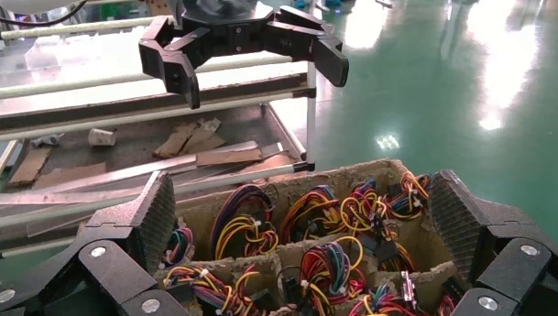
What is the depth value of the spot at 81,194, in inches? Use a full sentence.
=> In this image, the depth of the spot at 81,194 is roughly 48.8 inches.
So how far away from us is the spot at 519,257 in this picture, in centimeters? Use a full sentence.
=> Looking through the camera, the spot at 519,257 is about 9.6 centimeters away.
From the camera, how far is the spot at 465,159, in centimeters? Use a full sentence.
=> The range from the camera to the spot at 465,159 is 202.5 centimeters.
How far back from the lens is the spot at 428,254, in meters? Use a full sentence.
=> The camera sees the spot at 428,254 at a depth of 0.461 meters.
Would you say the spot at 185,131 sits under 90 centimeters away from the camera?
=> no
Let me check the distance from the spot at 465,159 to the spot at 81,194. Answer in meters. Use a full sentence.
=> Taking depth into account, the spot at 465,159 and the spot at 81,194 are 1.750 meters apart.
